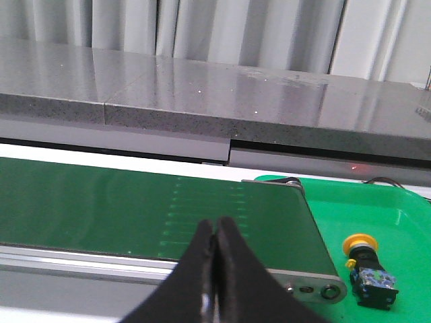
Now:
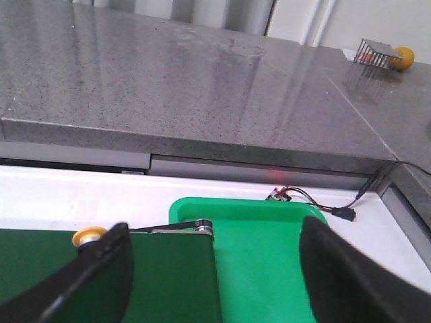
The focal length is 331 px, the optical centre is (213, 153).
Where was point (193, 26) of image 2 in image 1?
[260, 68]
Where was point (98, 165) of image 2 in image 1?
[181, 155]
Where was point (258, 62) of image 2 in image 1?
[327, 86]
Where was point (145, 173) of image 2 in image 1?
[223, 165]
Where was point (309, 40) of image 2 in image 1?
[374, 77]
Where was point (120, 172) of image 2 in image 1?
[201, 163]
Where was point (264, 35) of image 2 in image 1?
[327, 73]
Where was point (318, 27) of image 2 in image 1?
[382, 62]
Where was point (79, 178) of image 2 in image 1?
[165, 165]
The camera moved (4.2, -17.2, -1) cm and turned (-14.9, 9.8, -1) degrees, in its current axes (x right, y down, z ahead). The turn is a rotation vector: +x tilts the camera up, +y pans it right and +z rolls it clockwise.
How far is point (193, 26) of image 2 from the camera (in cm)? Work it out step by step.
In image 1: (260, 68)
Lens distortion: small
With the camera's turn undone = (260, 68) rotated by (14.9, -9.8, 1) degrees = (207, -31)
Parallax in y = -31 - 26 = -57 px
Pixels from centre = -31 - 153 = -184 px
Depth = (focal length * move down - pixels from centre * move ahead) / parallax = (331 * (-17.2) - (-184) * (-1)) / (-57) = (-5693.2 - 184) / (-57) = -5877.2 / (-57) = 103.1 cm
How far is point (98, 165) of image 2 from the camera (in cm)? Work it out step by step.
In image 1: (181, 155)
Lens distortion: small
With the camera's turn undone = (181, 155) rotated by (14.9, -9.8, 1) degrees = (121, 64)
Parallax in y = 64 - 165 = -101 px
Pixels from centre = 64 - 153 = -89 px
Depth = (focal length * move down - pixels from centre * move ahead) / parallax = (331 * (-17.2) - (-89) * (-1)) / (-101) = (-5693.2 - 89) / (-101) = -5782.2 / (-101) = 57.2 cm
